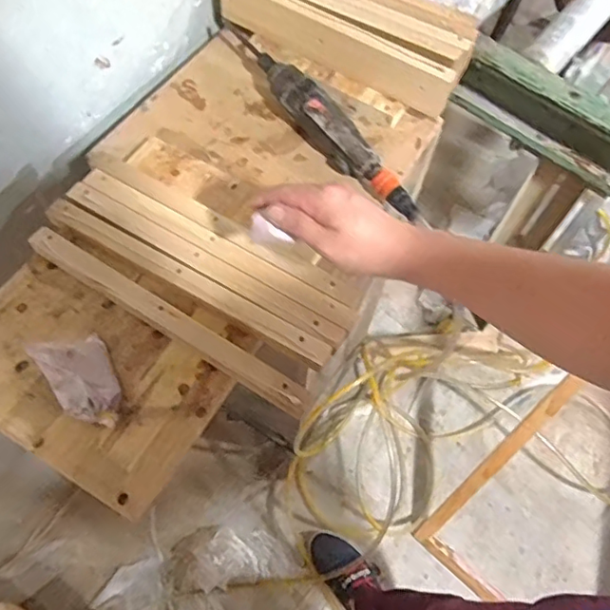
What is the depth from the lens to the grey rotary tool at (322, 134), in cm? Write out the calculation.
Opposite edges: (226, 20), (412, 222)
Actual size parallel to the image plane ~ 31.5 cm
Size in the image = sqrt((412 - 226)**2 + (222 - 20)**2) = 275 px
Focal length ~ 550 px
Distance = focal length * actual size / size in the image = 550 * 31.5 / 275 = 63.0 cm
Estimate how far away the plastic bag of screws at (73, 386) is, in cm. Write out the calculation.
Opposite edges: (57, 341), (112, 428)
Actual size parallel to the image plane ~ 8.7 cm
Size in the image = sqrt((112 - 57)**2 + (428 - 341)**2) = 103 px
Distance = focal length * actual size / size in the image = 550 * 8.7 / 103 = 46.5 cm
